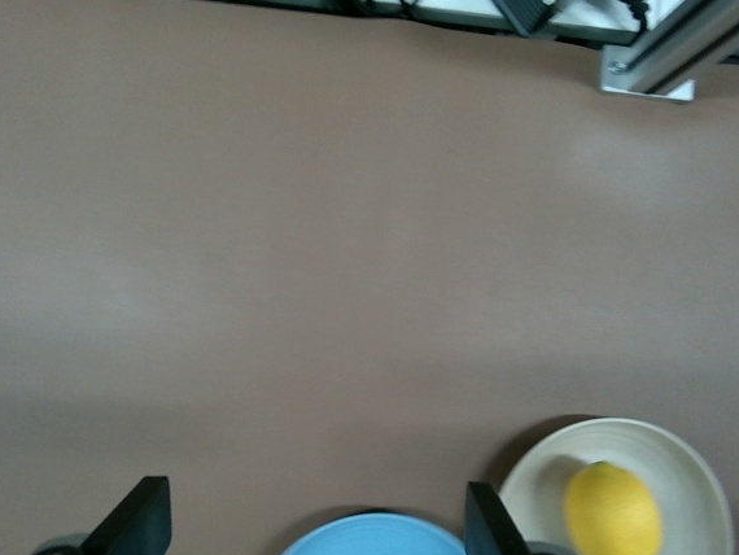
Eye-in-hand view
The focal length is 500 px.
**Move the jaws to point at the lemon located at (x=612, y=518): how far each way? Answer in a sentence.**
In the wrist camera view, aligning the jaws with the lemon located at (x=612, y=518) takes a move of 0.194 m to the right and 0.096 m down.

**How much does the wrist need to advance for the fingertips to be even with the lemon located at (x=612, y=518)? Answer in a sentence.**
Along the gripper's pointing direction, the lemon located at (x=612, y=518) lies ahead of the fingertips by 0.179 m.

